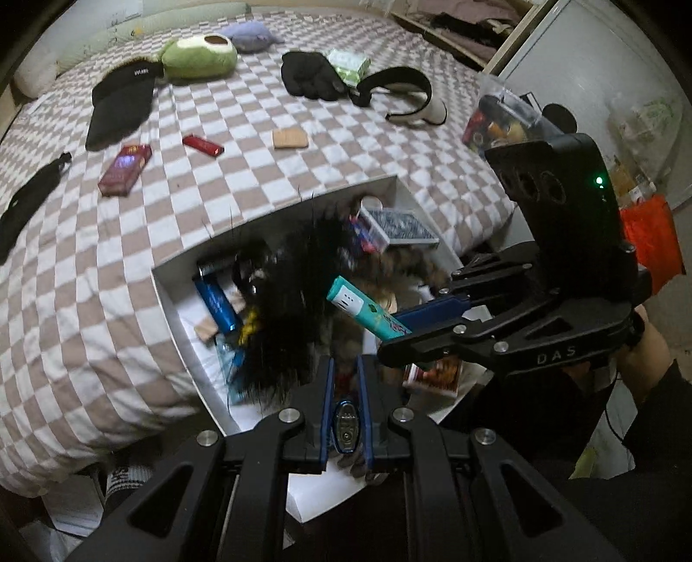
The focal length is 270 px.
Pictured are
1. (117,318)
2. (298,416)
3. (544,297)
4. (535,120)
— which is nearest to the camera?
(298,416)

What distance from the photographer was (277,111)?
38.1cm

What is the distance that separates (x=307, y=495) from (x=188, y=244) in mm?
291

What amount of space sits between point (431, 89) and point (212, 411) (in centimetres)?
64.2

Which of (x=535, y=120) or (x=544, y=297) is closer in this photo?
(x=544, y=297)

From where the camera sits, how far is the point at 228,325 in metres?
0.218

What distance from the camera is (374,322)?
142 millimetres

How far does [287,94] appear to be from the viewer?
414mm

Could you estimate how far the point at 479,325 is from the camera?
116 mm

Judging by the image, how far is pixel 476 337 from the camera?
0.111 metres

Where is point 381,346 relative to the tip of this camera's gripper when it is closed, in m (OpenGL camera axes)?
(0.021, 0.008, -0.009)

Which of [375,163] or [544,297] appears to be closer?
[544,297]

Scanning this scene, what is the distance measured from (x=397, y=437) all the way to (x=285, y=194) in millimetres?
315

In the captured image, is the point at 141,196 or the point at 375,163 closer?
the point at 141,196

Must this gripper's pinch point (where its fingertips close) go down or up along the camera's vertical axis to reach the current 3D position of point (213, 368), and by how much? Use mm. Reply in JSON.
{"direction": "down", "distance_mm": 34}

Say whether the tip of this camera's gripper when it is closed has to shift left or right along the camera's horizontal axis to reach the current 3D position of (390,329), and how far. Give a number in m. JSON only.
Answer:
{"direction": "right", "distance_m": 0.026}

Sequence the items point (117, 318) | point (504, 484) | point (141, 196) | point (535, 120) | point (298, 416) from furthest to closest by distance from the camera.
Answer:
point (535, 120)
point (141, 196)
point (117, 318)
point (298, 416)
point (504, 484)

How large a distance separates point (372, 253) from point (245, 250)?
0.129 meters

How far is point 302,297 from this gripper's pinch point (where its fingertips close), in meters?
0.082

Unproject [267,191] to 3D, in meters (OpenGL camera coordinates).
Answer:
(-0.097, 0.133, -0.312)

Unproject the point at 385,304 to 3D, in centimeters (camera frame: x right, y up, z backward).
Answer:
(4.4, -0.8, -27.3)

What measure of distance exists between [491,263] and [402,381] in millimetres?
139

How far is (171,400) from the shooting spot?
20.7 centimetres

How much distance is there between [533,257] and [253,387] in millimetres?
250

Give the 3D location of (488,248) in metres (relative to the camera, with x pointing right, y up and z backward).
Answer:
(0.340, 0.111, -0.551)

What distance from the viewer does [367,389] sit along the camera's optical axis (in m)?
0.092

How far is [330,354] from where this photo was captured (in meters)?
0.225
